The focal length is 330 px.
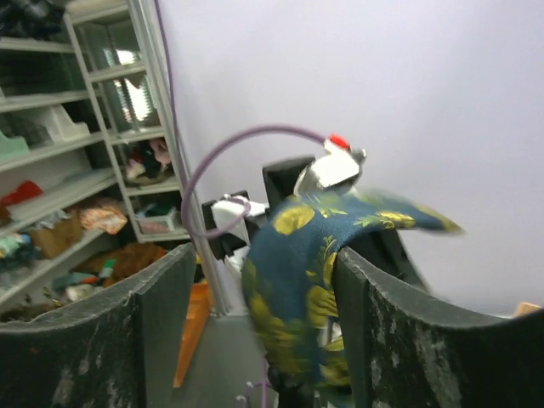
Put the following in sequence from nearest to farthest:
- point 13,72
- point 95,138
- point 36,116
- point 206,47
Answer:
point 206,47
point 13,72
point 36,116
point 95,138

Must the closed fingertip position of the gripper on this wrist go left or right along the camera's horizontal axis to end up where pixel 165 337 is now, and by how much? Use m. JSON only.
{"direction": "left", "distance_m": 0.031}

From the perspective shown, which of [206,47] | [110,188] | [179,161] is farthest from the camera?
[110,188]

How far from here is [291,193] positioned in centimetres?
34.2

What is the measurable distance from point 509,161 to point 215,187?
63.9 centimetres

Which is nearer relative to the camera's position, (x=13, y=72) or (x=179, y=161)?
(x=179, y=161)

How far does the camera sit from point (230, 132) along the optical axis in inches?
29.91

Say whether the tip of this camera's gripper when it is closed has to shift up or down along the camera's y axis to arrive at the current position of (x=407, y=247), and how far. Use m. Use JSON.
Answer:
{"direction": "down", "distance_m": 0.077}

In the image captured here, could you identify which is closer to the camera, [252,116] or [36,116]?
[252,116]

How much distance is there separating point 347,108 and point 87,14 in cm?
200.1

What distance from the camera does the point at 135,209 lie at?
2.403 m

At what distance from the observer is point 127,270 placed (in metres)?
2.081

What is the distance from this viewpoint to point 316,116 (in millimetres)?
707

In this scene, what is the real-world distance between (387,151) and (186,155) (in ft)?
1.505

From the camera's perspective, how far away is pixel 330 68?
0.668 metres

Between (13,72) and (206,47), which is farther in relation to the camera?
(13,72)

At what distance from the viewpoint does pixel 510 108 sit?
2.064ft

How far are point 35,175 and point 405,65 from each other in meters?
2.380

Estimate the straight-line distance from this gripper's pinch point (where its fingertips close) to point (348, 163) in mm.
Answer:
146

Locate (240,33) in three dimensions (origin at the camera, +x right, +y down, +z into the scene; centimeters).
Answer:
(-7.1, -35.4, 67.9)

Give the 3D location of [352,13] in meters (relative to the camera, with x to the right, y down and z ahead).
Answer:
(0.147, -0.366, 0.625)

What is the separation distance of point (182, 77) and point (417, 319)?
77.4 cm

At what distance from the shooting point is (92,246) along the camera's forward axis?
2462 mm

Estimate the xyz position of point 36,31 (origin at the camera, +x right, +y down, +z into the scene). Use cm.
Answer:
(-148.1, -109.2, 205.0)

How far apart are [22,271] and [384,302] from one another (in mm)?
2137

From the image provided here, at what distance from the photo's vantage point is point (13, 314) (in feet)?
5.976

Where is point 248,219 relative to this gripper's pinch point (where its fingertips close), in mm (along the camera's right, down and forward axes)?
(-31, -1, 321)
